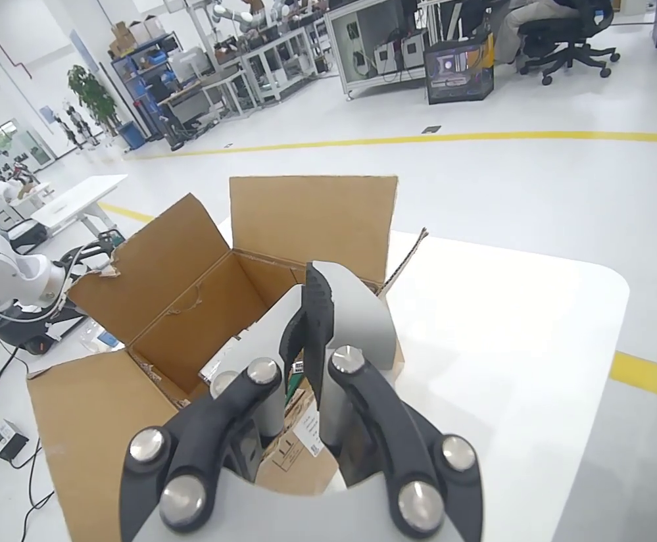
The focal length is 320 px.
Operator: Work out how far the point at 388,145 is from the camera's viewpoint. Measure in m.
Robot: 2.480 m.
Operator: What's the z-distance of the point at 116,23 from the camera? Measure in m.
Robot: 4.736 m.
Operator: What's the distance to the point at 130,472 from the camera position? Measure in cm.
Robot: 6.0 cm.
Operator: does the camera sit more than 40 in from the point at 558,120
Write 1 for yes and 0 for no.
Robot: 1
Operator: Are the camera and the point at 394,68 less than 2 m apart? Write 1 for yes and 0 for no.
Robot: 0
